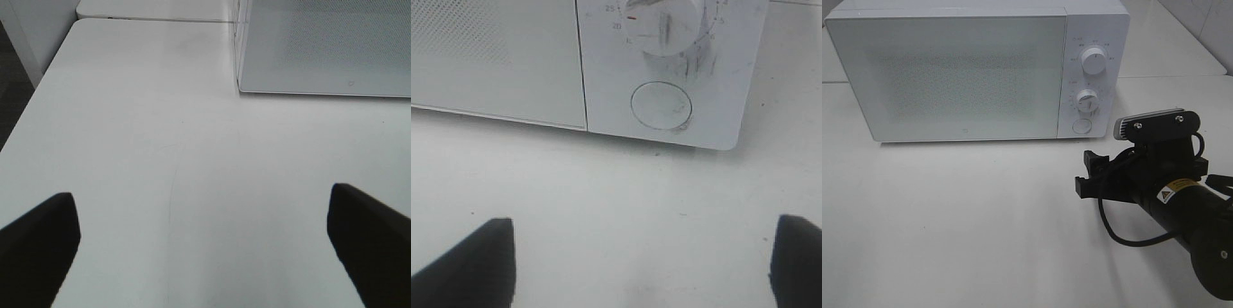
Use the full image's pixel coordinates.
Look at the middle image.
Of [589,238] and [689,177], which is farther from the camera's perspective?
[689,177]

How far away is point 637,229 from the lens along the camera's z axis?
0.827ft

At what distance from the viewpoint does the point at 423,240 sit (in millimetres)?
251

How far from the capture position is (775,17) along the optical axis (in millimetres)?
425

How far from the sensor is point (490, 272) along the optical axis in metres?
0.104

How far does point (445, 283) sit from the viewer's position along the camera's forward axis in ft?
0.283

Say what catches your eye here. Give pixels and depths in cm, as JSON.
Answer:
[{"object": "timer knob", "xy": [666, 10], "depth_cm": 19.7}, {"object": "round button", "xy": [662, 104], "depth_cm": 25.6}]

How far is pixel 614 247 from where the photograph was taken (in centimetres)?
24.4

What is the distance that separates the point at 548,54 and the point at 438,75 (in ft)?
0.258

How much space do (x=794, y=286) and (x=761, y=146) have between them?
0.664 feet

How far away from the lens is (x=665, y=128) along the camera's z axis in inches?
10.55

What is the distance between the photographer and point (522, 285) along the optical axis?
0.757ft

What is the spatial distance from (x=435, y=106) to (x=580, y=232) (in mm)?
133

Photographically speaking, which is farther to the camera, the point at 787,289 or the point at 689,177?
the point at 689,177

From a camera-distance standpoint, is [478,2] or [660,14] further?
[478,2]

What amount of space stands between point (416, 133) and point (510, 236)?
22.3 cm

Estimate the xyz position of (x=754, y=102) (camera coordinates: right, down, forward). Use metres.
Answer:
(0.103, -0.039, 0.331)

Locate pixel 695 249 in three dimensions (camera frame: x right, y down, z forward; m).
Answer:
(0.042, 0.051, 0.242)
